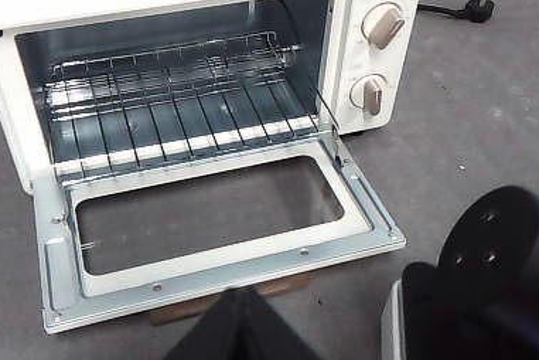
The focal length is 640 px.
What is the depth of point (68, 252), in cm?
51.1
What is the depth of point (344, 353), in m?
0.509
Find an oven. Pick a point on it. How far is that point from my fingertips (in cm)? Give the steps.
Where the fingertips would meet: pixel (245, 333), depth ≈ 12.3 cm
Oven: pixel (183, 44), depth ≈ 71.0 cm
Ahead = object depth - fingertip depth = 71.0 - 12.3 = 58.7 cm
Right of the fingertips ≈ -6.4 cm
Down from the fingertips ≈ -17.9 cm
Total distance = sqrt(ahead^2 + right^2 + down^2) = sqrt(58.7^2 + (-6.4)^2 + (-17.9)^2) = 61.7 cm
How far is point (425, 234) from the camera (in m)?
0.593
